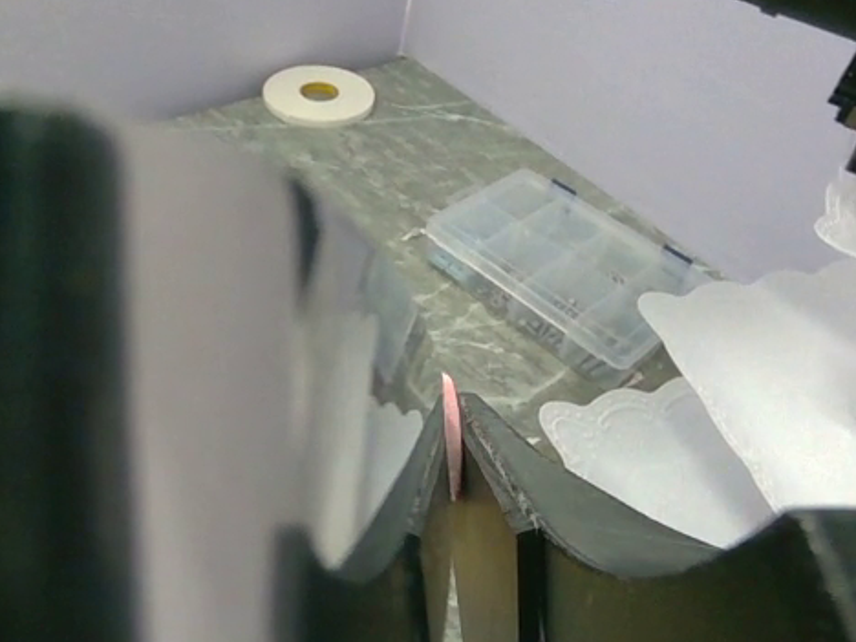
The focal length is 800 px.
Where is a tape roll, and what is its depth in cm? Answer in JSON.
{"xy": [311, 94], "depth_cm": 87.1}
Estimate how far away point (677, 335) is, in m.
0.443
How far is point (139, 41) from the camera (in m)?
0.780
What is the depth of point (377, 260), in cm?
68.0
